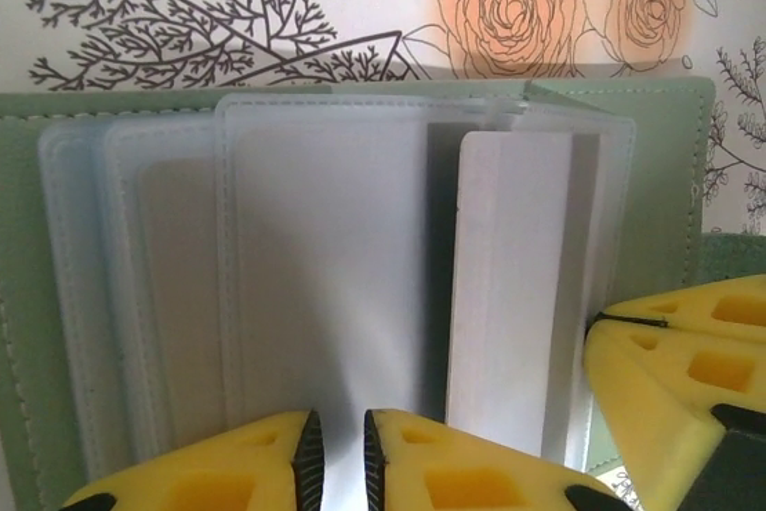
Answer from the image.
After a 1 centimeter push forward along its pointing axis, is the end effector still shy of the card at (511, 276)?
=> yes
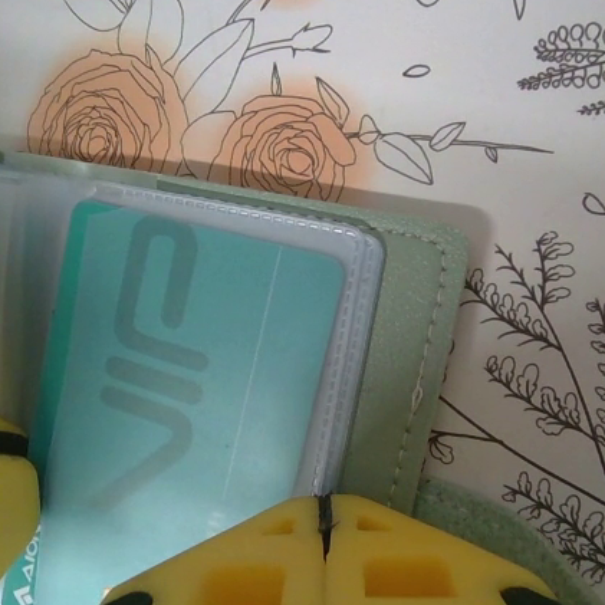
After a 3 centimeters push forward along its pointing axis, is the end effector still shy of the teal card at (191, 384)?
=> no
